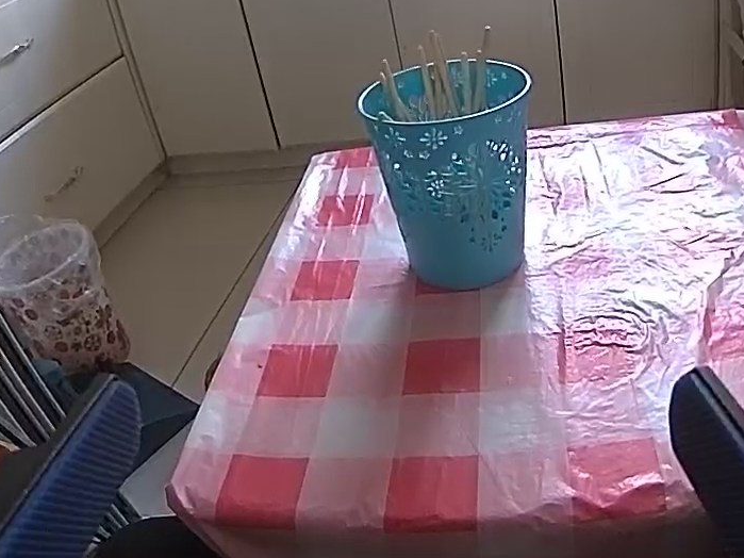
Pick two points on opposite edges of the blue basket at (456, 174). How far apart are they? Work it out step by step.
Actual span ~ 10.9 cm
Edges: (387, 192), (526, 166)
Span in pixels = sqrt((526 - 387)**2 + (192 - 166)**2) = 141 px
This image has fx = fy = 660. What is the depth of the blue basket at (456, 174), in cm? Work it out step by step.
Depth = focal length * actual span / span in pixels = 660 * 10.9 / 141 = 51.0 cm
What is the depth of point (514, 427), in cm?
40.0
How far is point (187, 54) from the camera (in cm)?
161.0
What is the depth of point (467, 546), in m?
0.346
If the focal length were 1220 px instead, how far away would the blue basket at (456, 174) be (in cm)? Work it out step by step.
Depth = focal length * actual span / span in pixels = 1220 * 10.9 / 141 = 94.3 cm
